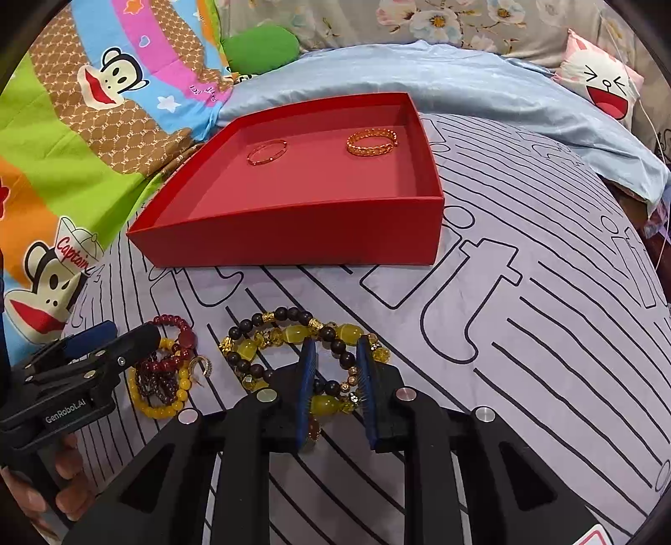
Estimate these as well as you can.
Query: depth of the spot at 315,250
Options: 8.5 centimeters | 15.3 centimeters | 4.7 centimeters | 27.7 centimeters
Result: 15.3 centimeters
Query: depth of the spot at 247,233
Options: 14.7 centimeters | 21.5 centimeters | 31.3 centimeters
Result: 14.7 centimeters
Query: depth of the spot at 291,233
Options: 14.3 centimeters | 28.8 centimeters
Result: 14.3 centimeters
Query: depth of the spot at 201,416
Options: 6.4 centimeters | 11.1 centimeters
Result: 6.4 centimeters
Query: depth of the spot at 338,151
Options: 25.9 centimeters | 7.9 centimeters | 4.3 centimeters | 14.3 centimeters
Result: 25.9 centimeters
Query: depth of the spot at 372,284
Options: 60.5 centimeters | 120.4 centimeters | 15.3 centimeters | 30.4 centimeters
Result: 15.3 centimeters
